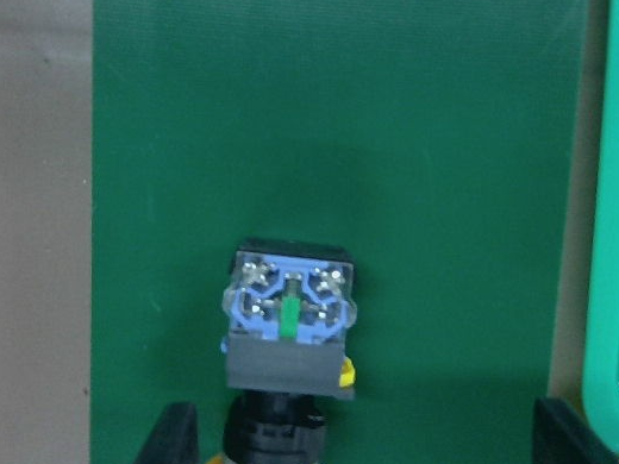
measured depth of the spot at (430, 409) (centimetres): 18.1
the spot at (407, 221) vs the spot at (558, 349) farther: spot at (558, 349)
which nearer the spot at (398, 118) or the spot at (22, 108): spot at (398, 118)
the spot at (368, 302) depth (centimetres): 17.5
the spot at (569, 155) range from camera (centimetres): 16.9
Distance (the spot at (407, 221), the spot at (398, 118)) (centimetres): 3.2
